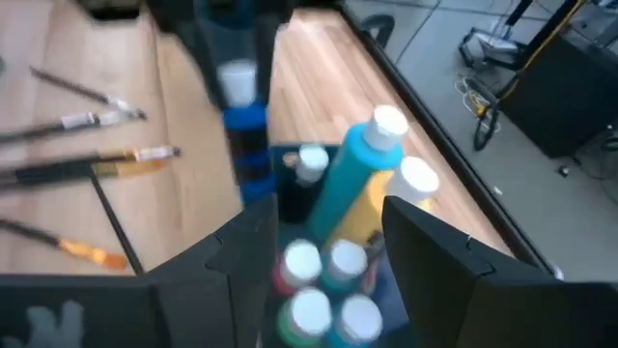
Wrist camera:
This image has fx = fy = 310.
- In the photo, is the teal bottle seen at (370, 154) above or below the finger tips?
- above
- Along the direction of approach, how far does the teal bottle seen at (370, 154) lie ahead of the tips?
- 13.8 centimetres
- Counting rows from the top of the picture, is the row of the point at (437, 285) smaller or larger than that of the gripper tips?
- larger
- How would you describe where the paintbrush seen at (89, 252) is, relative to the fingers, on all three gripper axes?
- left 20.6 centimetres, down 10.7 centimetres, forward 13.9 centimetres
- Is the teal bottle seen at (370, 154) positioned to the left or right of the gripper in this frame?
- right
